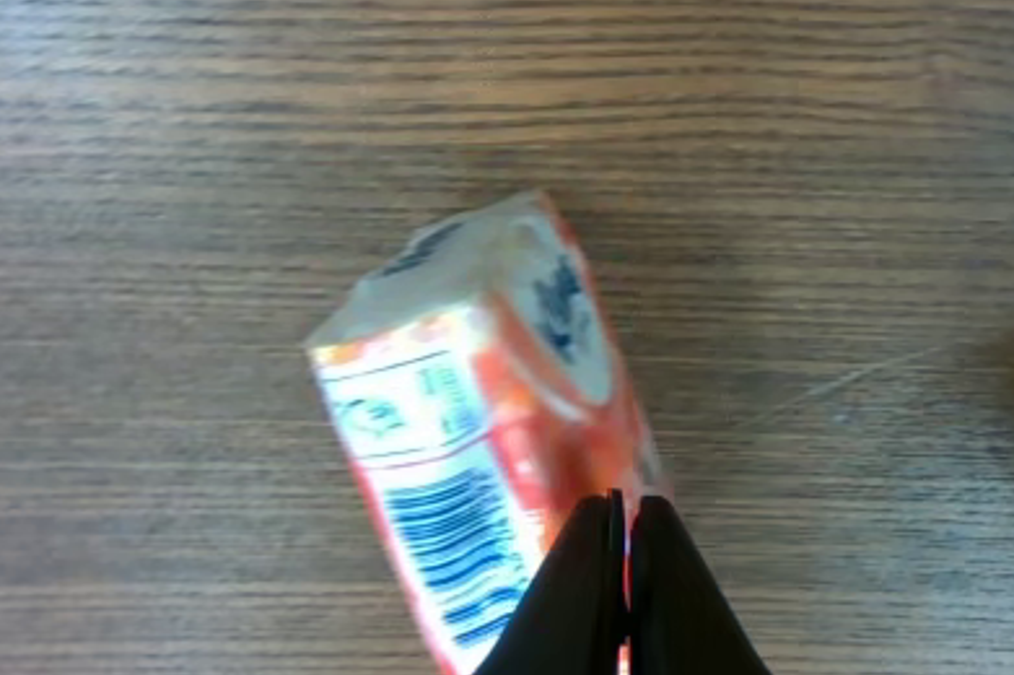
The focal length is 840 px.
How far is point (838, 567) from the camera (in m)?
0.163
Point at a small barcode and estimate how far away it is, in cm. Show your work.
Pixel: (452, 517)
Edge pixels: (417, 576), (513, 537)
Span in the image = √((513 − 417)² + (576 − 537)²) = 104 px
Physical span ≈ 1.3 cm
Distance = focal length × physical span ÷ span in the image = 840 × 1.3 ÷ 104 = 10.5 cm
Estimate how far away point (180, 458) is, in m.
0.152
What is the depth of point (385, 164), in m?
0.142
